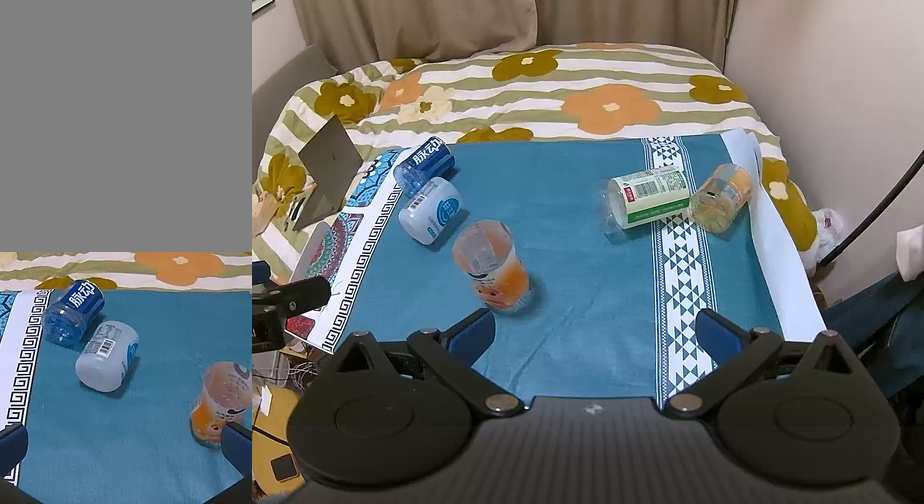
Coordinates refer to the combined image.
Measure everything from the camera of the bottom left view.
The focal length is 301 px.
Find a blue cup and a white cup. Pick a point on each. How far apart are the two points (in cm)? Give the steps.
Blue cup: pixel (72, 313), depth ≈ 39.8 cm
White cup: pixel (108, 355), depth ≈ 34.6 cm
Gap in the image plane ≈ 7.7 cm
Depth gap = 39.8 - 34.6 = 5.2 cm
Total distance = √(gap in the image plane² + depth gap²) = √(7.7² + 5.2²) = 9.3 cm
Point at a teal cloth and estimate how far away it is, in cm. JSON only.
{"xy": [154, 360], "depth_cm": 42.2}
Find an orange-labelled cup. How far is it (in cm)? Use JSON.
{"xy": [225, 400], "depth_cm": 27.6}
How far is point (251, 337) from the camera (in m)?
0.457
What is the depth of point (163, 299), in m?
0.516
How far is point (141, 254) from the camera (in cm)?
95.6
